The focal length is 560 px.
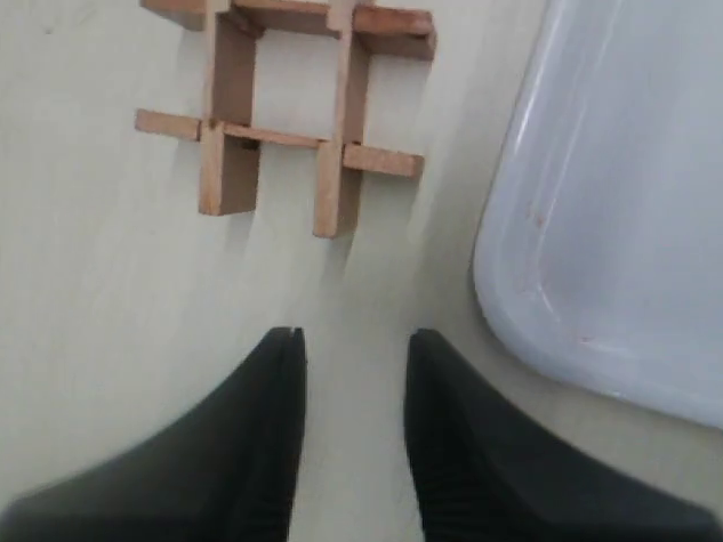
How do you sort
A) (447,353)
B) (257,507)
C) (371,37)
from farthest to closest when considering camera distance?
(371,37)
(447,353)
(257,507)

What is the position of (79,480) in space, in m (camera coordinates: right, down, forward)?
(-0.030, 0.023, 0.062)

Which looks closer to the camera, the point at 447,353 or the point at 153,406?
the point at 447,353

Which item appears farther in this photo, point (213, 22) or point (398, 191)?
point (398, 191)

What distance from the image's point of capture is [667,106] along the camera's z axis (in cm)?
14.2

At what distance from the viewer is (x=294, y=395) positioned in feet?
0.351

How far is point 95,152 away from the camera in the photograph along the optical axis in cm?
17.8

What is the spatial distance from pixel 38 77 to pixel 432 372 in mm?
162

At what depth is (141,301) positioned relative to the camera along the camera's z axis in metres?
0.182

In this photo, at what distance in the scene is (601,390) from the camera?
0.494 feet

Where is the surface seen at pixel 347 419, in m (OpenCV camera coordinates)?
(-0.004, 0.045, 0.174)

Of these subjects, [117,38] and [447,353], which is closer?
[447,353]

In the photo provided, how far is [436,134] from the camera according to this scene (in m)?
0.155

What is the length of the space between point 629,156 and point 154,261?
141mm

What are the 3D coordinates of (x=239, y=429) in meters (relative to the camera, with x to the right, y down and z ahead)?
(-0.016, 0.021, 0.077)

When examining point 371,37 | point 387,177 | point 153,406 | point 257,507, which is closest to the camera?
point 257,507

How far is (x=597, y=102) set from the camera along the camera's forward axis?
0.474ft

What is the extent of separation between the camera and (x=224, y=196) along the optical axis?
0.488 ft

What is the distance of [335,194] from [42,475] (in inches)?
5.99

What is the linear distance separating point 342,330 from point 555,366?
0.199 feet

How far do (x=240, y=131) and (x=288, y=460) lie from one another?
3.19 inches

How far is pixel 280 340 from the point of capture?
0.354 ft

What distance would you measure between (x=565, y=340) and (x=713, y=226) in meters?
0.046
